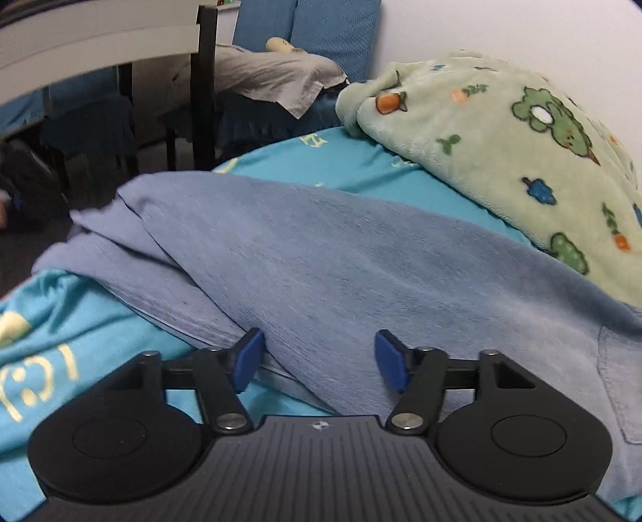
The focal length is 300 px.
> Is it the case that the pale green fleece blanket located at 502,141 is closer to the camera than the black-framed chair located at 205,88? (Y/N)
Y.
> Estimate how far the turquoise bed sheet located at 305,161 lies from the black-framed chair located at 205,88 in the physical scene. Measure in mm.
They're about 383 mm apart.
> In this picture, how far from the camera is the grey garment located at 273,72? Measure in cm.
68.1 cm, roughly.
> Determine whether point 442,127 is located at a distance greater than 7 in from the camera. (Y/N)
Y.
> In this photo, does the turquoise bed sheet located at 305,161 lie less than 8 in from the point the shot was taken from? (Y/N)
N.
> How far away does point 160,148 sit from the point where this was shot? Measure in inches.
I'd estimate 55.6 in.
